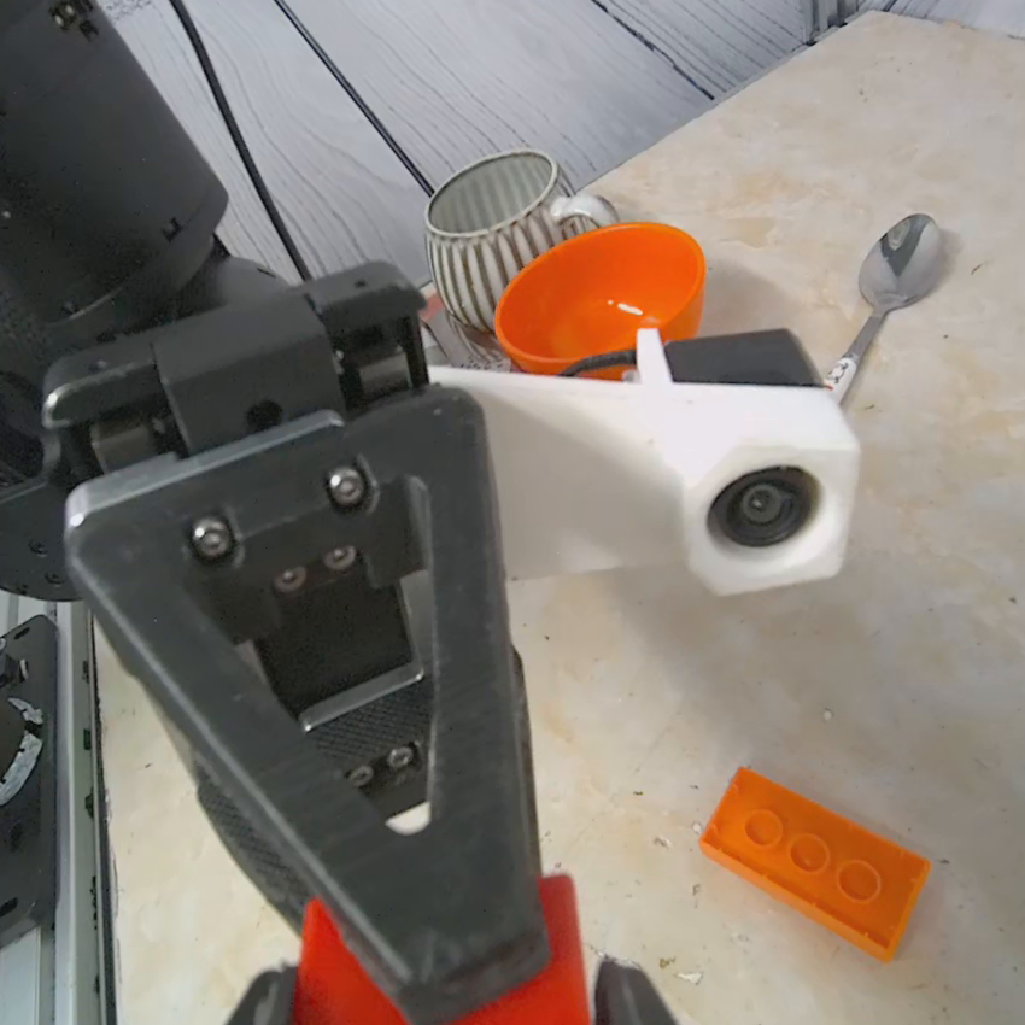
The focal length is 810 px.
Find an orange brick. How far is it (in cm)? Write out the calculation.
Pixel: (797, 849)
Edge pixels: (793, 906), (839, 814)
Size in pixels = √((839 − 793)² + (906 − 814)²) = 103 px
Actual size ≈ 3.1 cm
Depth = focal length × actual size / size in pixels = 810 × 3.1 / 103 = 24.4 cm
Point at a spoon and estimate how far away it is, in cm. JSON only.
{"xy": [901, 265], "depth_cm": 41.2}
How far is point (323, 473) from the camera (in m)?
0.120
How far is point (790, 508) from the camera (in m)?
0.153
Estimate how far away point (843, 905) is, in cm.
25.2
